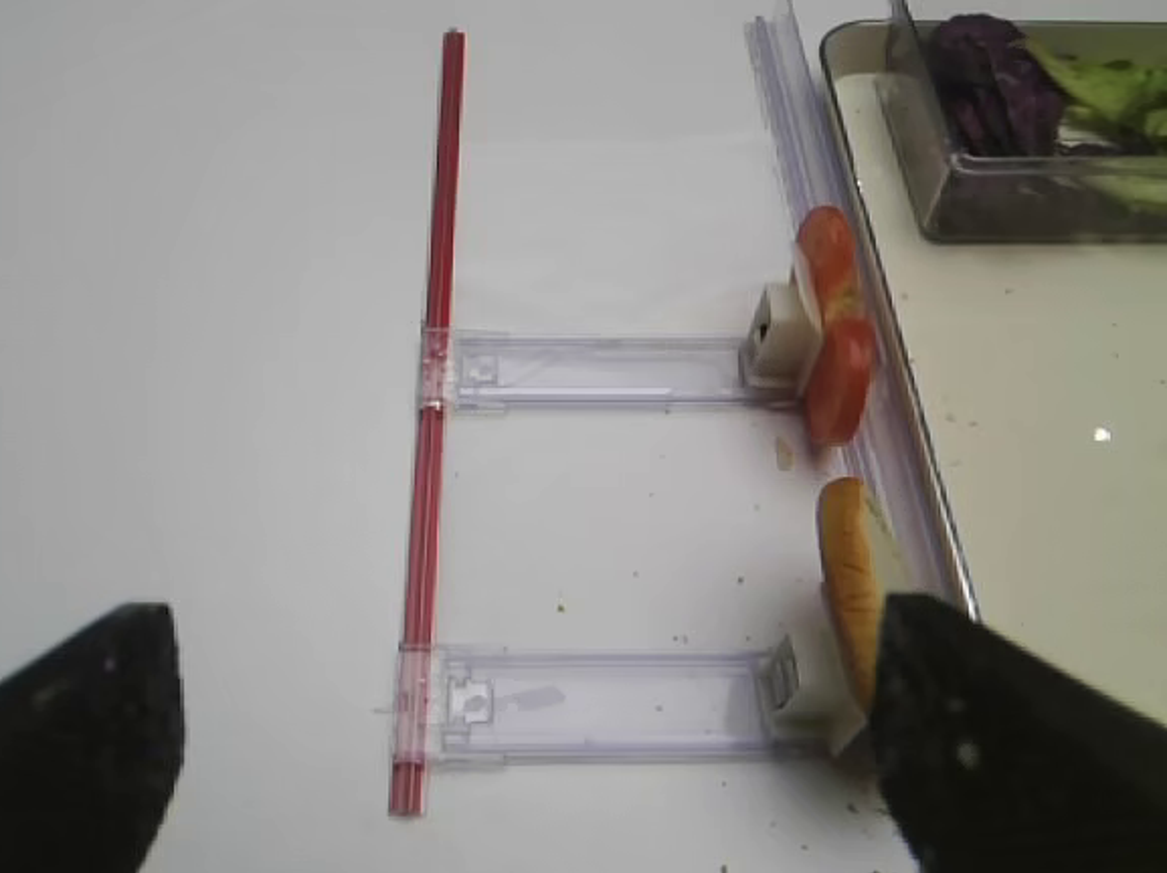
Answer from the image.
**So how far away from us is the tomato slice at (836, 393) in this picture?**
Approximately 34.7cm.

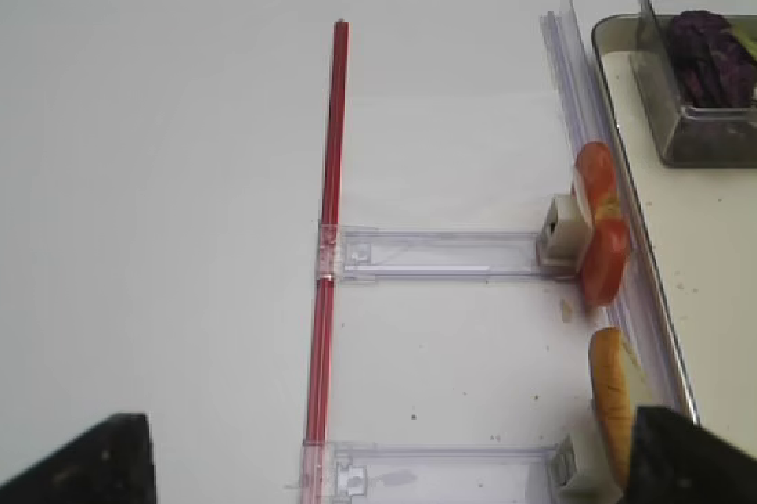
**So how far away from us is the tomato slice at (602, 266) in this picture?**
Approximately 34.7cm.

